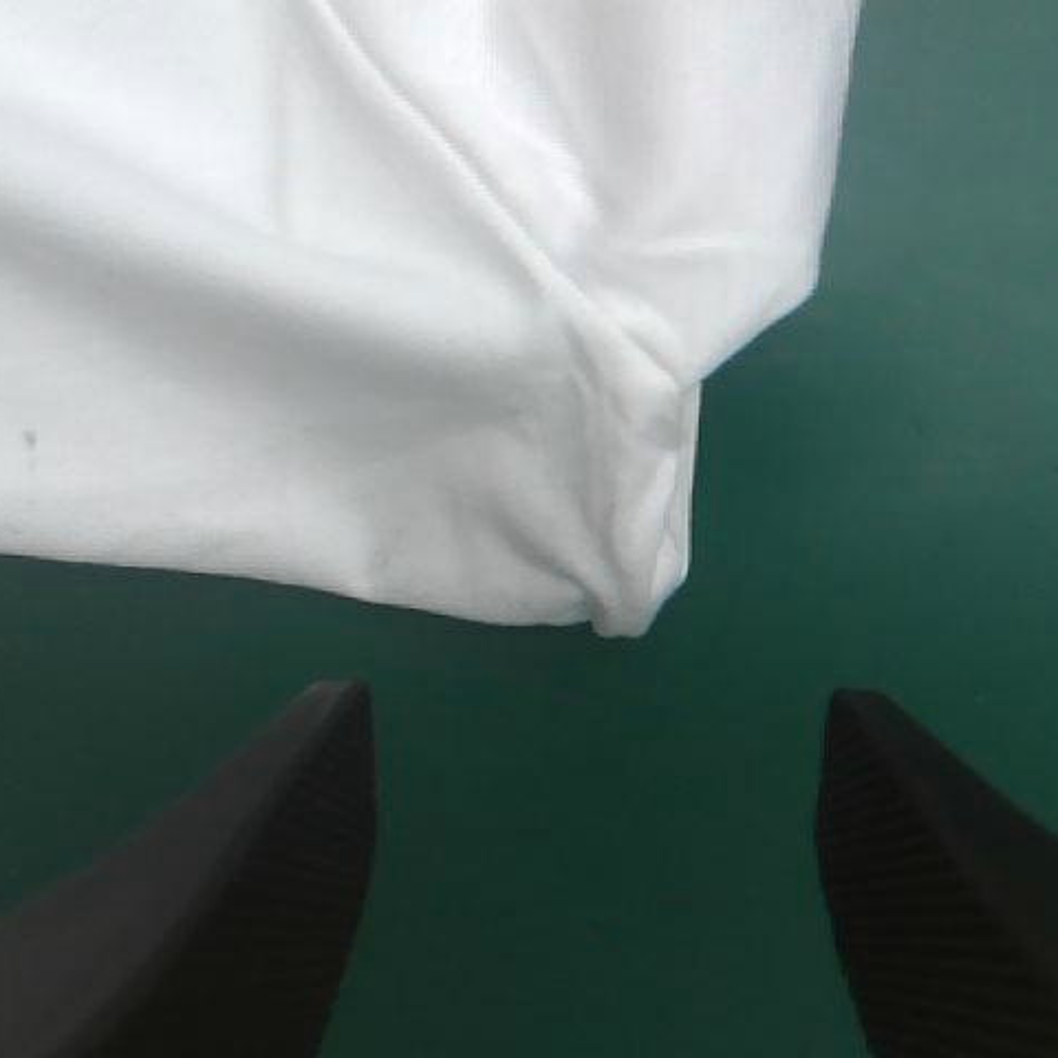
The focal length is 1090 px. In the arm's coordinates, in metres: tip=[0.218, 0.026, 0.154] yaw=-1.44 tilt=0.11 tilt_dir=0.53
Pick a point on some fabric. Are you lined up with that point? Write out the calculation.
Fabric: pixel (338, 296)
Spot straight below the gripper: (611, 547)
Offset right in the image: about -0.048 m
Offset up in the image: about 0.044 m
Image right, in the arm's axes = (cos(yaw), sin(yaw)) = (cos(-1.44), sin(-1.44)) = (0.130, -0.991)
Image up, in the arm's axes = (-sin(yaw), cos(yaw)) = (0.991, 0.130)
Move = offset right * image right + offset up * image up = -0.048 * (0.130, -0.991) + 0.044 * (0.991, 0.130) = (0.037, 0.053) m
New position = tip + move = (0.218, 0.026) + (0.037, 0.053) = (0.255, 0.079) m
Length of the move = sqrt(0.037^2 + 0.053^2) = 0.065 m
Lined up (within 0.02 m)? 0.065 >= 0.02, so no
